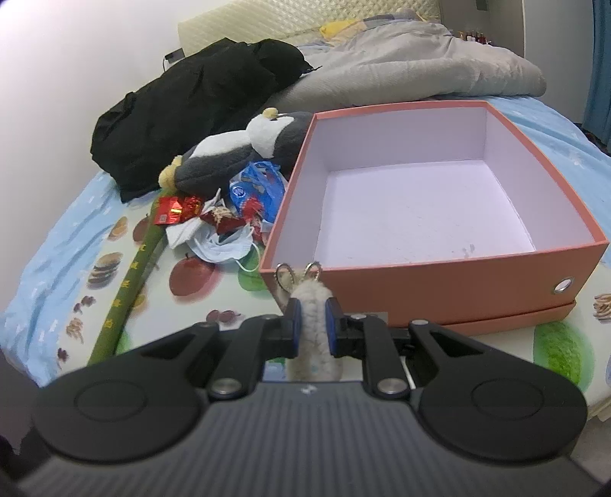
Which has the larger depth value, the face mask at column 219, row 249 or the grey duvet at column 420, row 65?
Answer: the grey duvet
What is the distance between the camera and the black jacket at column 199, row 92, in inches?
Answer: 24.1 in
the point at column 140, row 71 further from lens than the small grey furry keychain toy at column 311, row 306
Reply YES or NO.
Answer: YES
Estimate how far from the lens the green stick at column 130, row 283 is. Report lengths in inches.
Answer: 15.0 in
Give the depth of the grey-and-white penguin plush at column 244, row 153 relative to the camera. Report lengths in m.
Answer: 0.482 m
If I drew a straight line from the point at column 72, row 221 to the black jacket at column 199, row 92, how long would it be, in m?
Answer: 0.601 m
